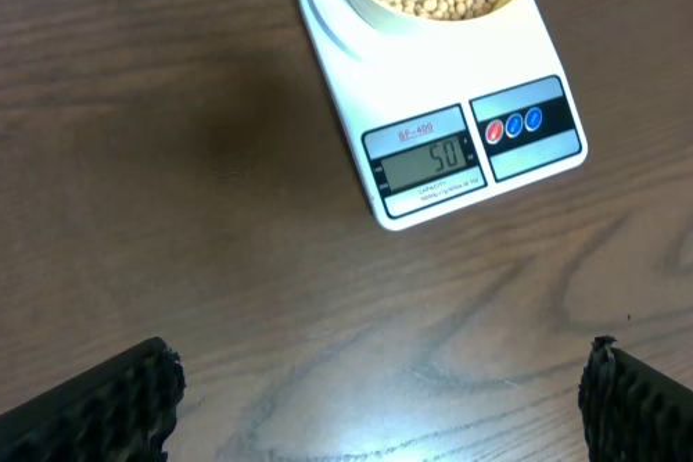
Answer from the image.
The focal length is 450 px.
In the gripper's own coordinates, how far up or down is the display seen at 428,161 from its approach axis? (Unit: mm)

The gripper should go 21 millimeters down.

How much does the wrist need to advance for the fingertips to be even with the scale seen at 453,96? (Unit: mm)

About 214 millimeters.

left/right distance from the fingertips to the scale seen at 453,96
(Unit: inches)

Roughly 1.6 inches right.

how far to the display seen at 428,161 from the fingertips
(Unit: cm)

Estimated at 19.5 centimeters.

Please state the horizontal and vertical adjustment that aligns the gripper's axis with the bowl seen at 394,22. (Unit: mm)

It's 4 millimeters right and 58 millimeters up.

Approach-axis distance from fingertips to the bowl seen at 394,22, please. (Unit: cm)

About 18.4 centimeters along the axis.

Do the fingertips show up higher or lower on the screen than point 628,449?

The fingertips are higher in the image.

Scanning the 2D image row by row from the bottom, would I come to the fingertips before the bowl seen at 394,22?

Yes.

